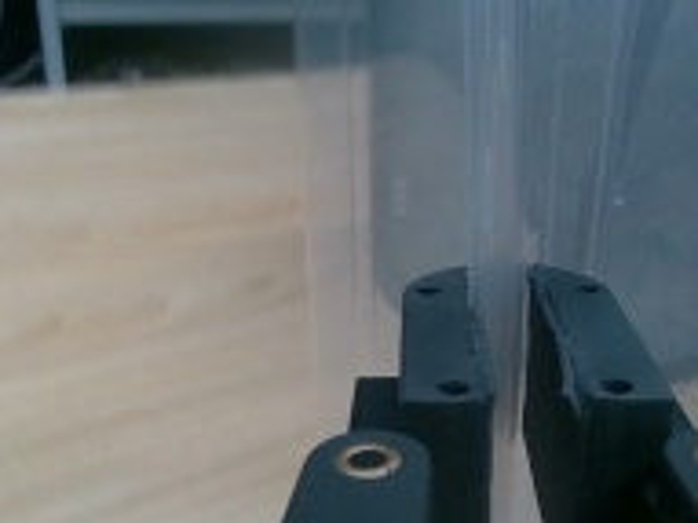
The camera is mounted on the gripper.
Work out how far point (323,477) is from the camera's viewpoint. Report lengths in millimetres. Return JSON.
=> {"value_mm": 67}
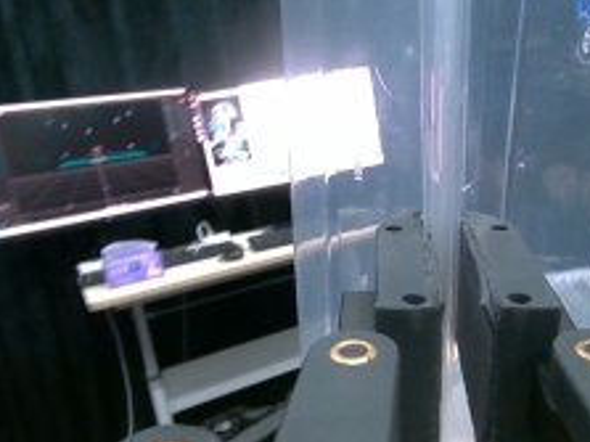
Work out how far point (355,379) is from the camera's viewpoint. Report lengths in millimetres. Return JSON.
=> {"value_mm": 65}
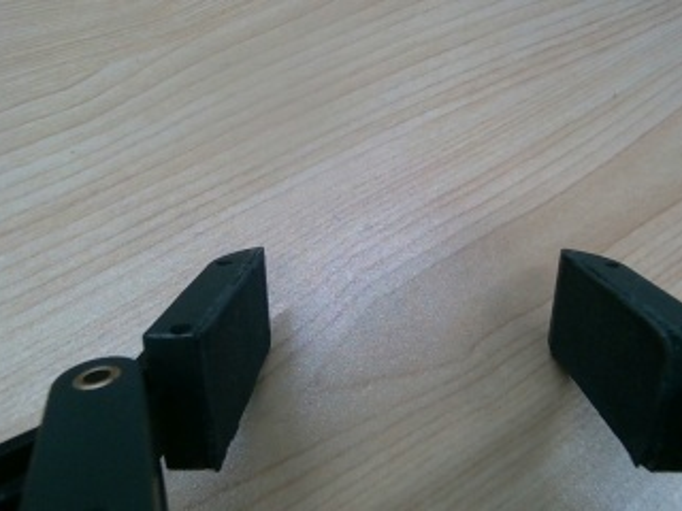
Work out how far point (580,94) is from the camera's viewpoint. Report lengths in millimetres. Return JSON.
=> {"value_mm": 147}
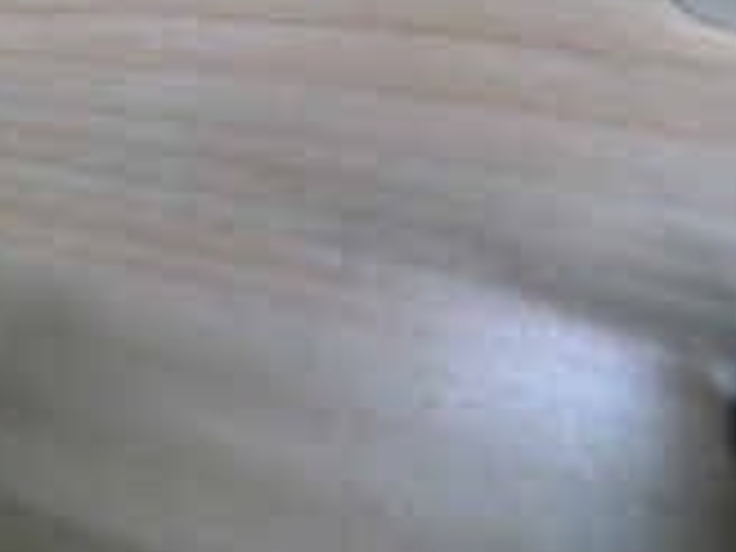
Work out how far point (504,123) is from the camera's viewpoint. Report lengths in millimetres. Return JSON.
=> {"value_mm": 118}
